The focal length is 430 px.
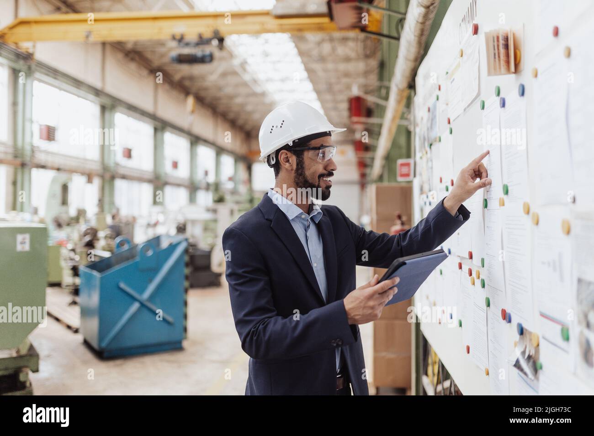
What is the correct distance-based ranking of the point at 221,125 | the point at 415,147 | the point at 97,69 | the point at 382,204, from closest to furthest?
the point at 415,147
the point at 382,204
the point at 97,69
the point at 221,125

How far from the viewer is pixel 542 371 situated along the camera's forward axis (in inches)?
45.1

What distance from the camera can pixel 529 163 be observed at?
46.0 inches

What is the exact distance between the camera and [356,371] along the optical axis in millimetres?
1834

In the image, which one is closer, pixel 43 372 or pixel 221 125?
pixel 43 372

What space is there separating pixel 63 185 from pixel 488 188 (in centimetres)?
1052

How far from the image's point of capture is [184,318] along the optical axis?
5.69 meters

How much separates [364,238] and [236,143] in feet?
79.9

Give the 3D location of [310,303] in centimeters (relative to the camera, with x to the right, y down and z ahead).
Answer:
(5, 33, 168)

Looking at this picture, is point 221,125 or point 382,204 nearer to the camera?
point 382,204

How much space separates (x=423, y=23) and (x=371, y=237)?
143 cm

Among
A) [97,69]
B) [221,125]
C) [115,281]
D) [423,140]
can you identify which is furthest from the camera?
[221,125]

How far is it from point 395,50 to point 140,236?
8634mm

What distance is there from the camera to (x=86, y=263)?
6727mm

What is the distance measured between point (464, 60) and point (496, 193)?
62 cm

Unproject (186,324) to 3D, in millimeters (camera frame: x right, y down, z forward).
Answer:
(-1502, 1459, 5918)

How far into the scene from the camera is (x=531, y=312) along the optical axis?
3.92ft

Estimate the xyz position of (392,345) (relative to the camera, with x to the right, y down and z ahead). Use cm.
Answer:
(91, 122, 415)

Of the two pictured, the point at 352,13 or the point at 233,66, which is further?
the point at 233,66

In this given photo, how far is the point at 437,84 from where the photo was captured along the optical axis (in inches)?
89.4

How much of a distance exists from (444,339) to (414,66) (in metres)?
2.16

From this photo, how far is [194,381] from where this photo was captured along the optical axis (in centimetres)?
454

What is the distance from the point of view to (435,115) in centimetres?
234
